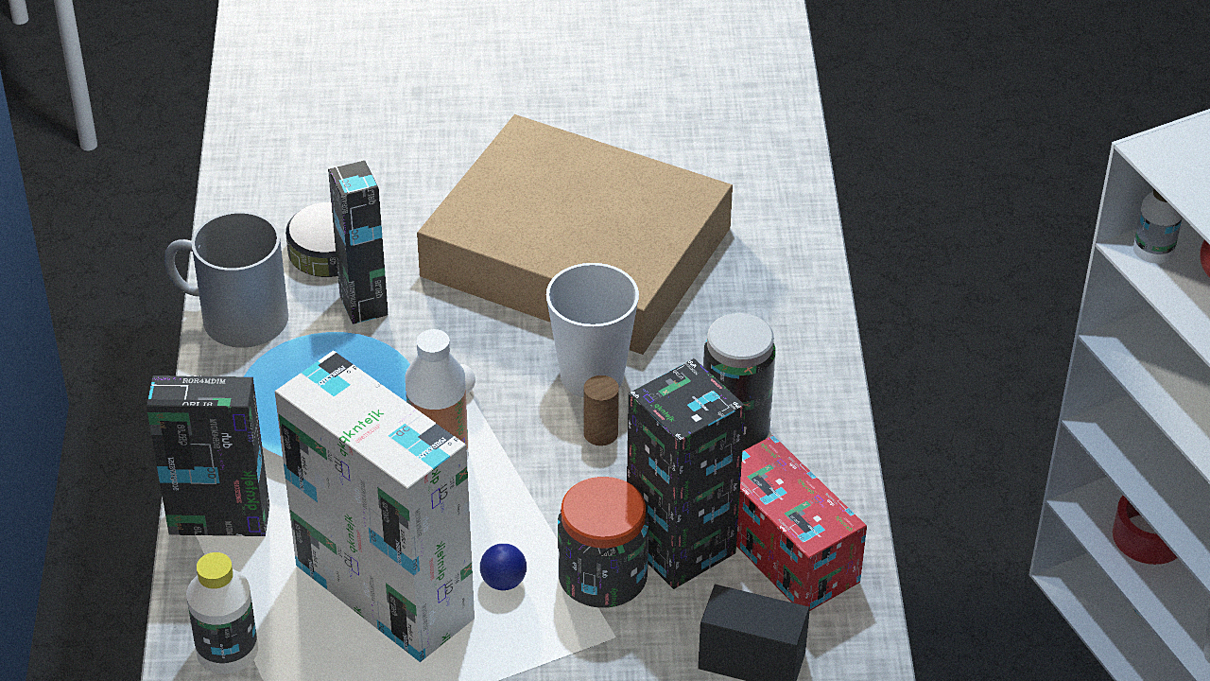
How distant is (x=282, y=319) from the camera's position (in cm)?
250.6

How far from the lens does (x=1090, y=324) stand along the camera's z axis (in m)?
3.156

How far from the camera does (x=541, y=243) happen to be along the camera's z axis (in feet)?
8.265

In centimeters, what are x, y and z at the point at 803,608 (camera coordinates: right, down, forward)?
(17.2, 23.3, 217.9)

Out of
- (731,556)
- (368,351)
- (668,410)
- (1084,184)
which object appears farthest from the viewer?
(1084,184)

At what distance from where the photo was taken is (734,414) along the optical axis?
2.170 metres

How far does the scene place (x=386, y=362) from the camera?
2460 millimetres

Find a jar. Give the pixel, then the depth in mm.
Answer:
[603, 542], 2196 mm

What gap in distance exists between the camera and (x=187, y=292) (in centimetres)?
251.7

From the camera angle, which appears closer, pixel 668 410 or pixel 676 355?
pixel 668 410

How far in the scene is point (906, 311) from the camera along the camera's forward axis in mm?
3869

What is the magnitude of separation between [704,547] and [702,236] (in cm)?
40.6

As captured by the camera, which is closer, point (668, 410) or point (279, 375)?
point (668, 410)

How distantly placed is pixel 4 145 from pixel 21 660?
2.237 ft

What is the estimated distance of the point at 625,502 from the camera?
7.291ft

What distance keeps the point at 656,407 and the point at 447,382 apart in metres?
0.231

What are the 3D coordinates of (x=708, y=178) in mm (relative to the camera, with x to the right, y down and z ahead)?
(107, -168, 2592)

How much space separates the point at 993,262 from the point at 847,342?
4.902ft

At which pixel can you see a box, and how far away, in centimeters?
(797, 527), 222.7 centimeters
